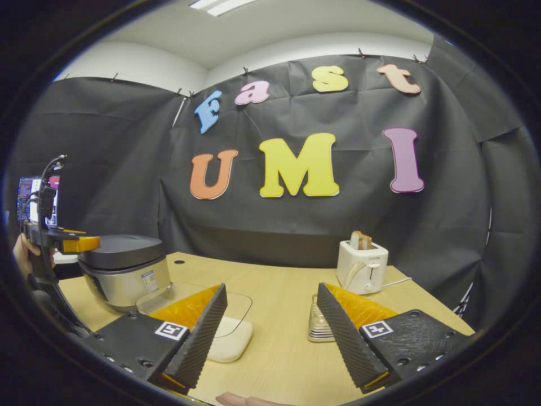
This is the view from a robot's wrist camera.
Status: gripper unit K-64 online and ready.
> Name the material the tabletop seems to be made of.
Light wood or wood-look laminate.
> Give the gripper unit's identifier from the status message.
K-64
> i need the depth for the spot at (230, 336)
Approximately 0.257 metres.
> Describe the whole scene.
A gripper with two dark, ridged fingers and orange parts reaches over a light tabletop holding a rice cooker, a toaster with bread in it and some clear containers. Behind the table hangs a black cloth with colourful letters spelling "Fast UMI". Another device with an orange part is visible at the left edge, and the view is a round fisheye image.
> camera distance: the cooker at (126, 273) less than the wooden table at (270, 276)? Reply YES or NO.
YES.
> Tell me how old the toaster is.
Can't tell from the photo.
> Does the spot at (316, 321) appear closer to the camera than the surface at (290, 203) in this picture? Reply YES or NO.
YES.
